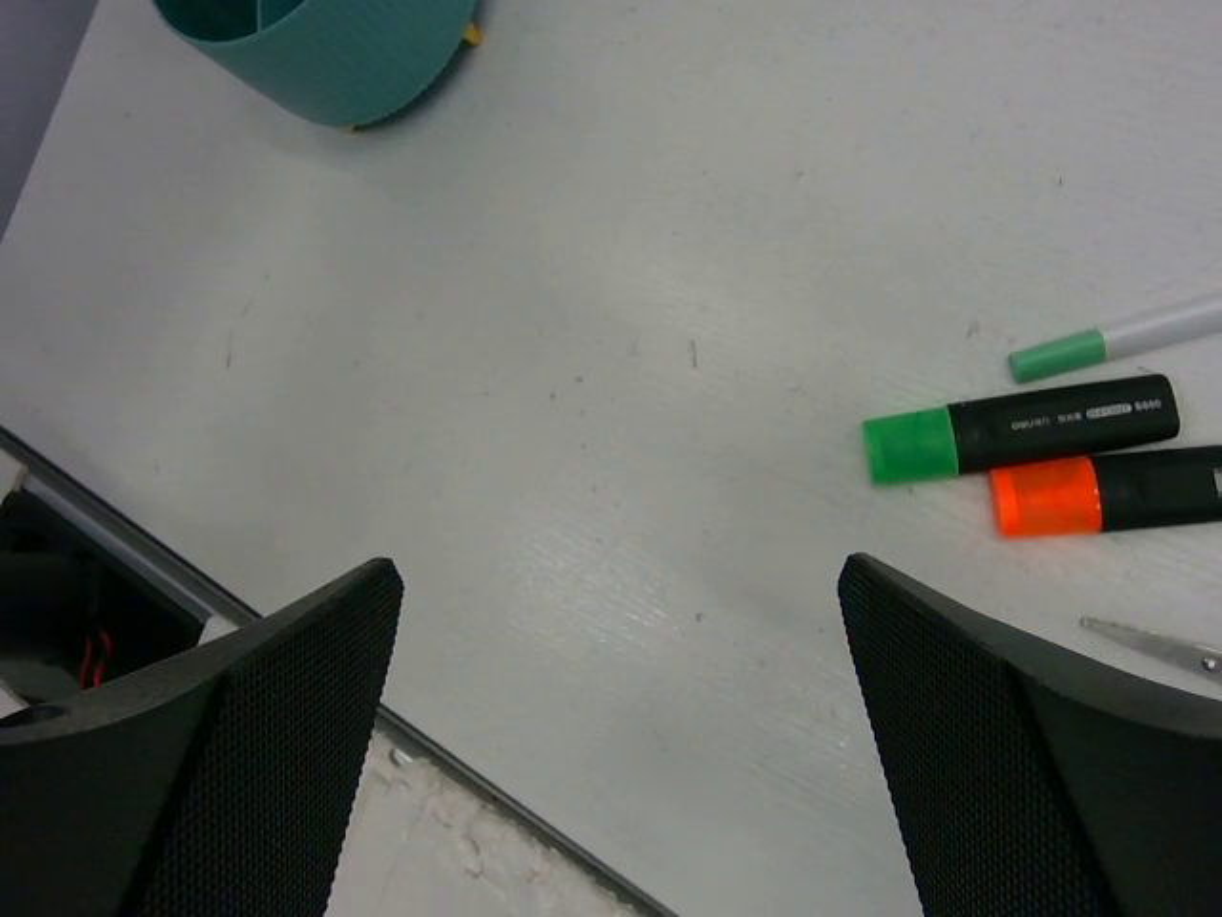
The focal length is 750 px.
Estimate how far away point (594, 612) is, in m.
0.34
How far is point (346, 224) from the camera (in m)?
0.42
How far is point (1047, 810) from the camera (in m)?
0.08
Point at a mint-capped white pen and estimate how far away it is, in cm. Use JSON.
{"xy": [1180, 323], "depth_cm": 26.7}
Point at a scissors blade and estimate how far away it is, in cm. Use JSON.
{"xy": [1194, 658], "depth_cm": 25.3}
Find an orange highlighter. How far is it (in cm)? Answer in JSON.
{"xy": [1156, 488], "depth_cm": 25.2}
